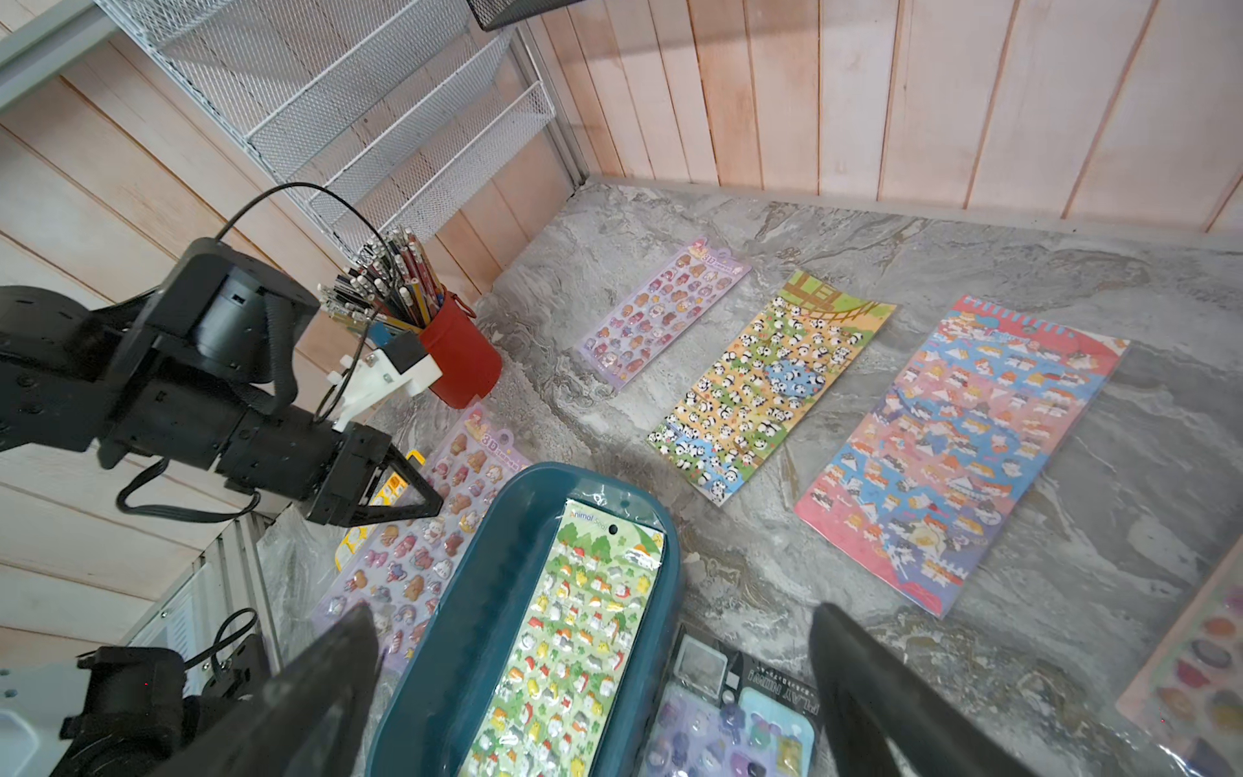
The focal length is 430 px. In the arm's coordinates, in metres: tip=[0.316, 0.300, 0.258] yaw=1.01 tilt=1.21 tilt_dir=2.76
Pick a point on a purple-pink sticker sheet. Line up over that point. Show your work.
Purple-pink sticker sheet: pixel (417, 559)
Going straight down, the gripper lands at: (764, 730)
Error right in the picture ≈ -0.316 m
Error up in the picture ≈ 0.139 m
Picture right, in the arm's axes = (cos(yaw), sin(yaw)) = (cos(1.01), sin(1.01)) = (0.532, 0.847)
Picture up, in the arm's axes = (-sin(yaw), cos(yaw)) = (-0.847, 0.532)
Move = error right · picture right + error up · picture up = -0.316 · (0.532, 0.847) + 0.139 · (-0.847, 0.532) = (-0.286, -0.194) m
New position = tip + move = (0.316, 0.300) + (-0.286, -0.194) = (0.030, 0.106) m
Distance to move = √((-0.286)² + (-0.194)²) = 0.346 m
Lined up before the move (within 0.02 m)? 0.346 ≥ 0.02, so no
